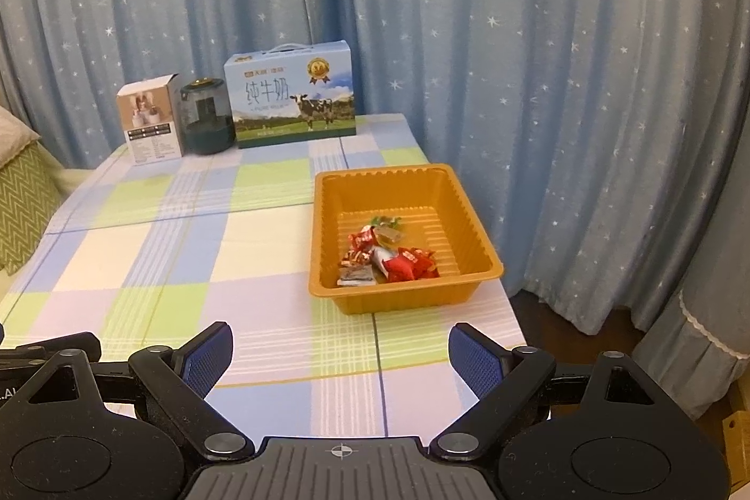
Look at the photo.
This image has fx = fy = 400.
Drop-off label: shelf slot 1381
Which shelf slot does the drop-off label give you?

The label gives shelf slot 1381.

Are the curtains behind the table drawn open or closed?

Closed

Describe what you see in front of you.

Behind my black gripper is a surface covered with a pastel checked cloth, holding an orange tray with some small wrapped items in it, two boxes and a dark container, with blue starry curtains behind.

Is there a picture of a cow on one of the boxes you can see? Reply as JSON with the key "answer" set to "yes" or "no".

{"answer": "yes"}

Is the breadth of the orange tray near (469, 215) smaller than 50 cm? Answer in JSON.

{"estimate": true}

